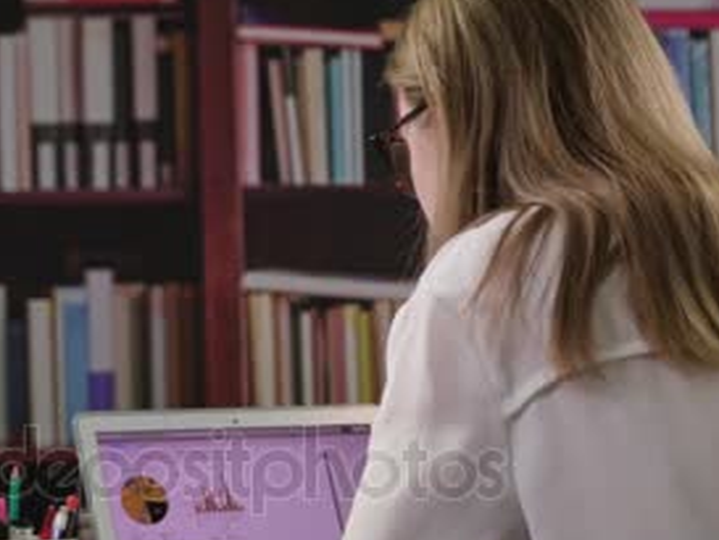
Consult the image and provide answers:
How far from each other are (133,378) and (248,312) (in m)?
0.24

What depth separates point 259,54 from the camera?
3.92 meters

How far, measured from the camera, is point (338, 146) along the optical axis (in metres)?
3.93

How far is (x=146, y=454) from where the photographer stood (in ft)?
6.54

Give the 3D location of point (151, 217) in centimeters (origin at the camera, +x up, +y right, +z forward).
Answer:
(10, -39, 409)

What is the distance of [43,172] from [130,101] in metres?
0.20

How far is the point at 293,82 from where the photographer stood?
3.92 metres

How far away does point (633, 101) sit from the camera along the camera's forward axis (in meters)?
1.66

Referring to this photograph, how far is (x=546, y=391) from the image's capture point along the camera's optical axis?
1.50 m

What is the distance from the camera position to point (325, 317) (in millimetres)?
3913

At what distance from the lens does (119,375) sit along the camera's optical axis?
12.6 feet

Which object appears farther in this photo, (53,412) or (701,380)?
(53,412)

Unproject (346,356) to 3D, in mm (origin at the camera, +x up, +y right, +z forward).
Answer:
(-157, -24, 3922)

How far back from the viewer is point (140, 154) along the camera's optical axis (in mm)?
3860

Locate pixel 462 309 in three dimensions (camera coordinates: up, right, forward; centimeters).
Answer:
(-3, 7, 153)

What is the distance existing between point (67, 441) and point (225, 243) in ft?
1.47

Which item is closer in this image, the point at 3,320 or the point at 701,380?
the point at 701,380

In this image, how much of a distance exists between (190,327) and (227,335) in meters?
0.09

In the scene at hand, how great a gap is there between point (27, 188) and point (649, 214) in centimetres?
242

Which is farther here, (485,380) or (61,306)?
(61,306)

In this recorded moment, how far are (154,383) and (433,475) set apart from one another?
7.90ft
